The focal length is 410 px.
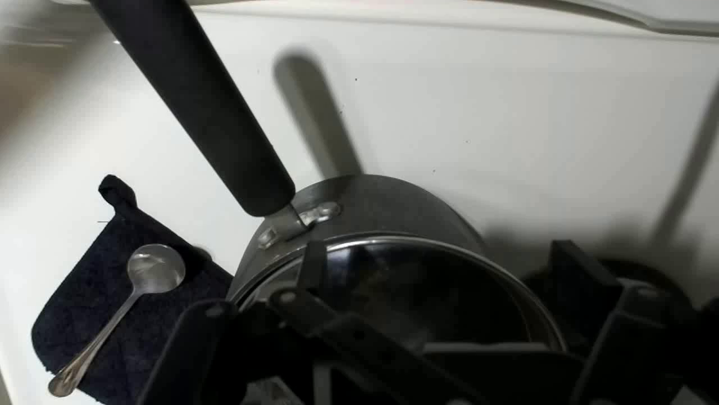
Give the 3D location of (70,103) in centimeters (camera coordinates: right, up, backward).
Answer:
(-19.2, 6.7, -27.1)

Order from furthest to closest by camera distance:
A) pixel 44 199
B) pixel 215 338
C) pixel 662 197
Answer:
pixel 662 197, pixel 44 199, pixel 215 338

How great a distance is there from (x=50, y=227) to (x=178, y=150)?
0.376 feet

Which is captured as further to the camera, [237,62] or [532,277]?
[532,277]

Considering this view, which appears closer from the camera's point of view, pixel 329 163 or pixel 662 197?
pixel 329 163

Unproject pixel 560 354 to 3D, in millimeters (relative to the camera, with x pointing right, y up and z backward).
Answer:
(46, -34, -96)

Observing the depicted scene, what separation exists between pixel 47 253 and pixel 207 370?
0.980 feet

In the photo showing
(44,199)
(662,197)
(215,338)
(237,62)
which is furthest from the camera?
(662,197)

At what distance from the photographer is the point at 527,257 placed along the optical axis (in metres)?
0.332

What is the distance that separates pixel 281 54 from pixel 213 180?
0.100 meters

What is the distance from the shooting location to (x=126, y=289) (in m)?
0.313

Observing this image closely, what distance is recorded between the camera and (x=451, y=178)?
0.303 meters

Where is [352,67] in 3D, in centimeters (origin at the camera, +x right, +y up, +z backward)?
(-0.7, 9.1, -27.1)

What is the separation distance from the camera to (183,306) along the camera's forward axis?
322 millimetres

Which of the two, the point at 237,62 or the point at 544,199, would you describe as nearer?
the point at 237,62

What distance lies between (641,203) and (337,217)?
24.9 cm

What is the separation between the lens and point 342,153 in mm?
291

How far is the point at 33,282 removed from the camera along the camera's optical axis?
31.5cm

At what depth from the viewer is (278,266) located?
198 millimetres

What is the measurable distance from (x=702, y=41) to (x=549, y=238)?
6.53 inches

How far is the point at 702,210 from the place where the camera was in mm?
324

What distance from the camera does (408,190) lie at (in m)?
0.279

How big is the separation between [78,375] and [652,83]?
1.606ft
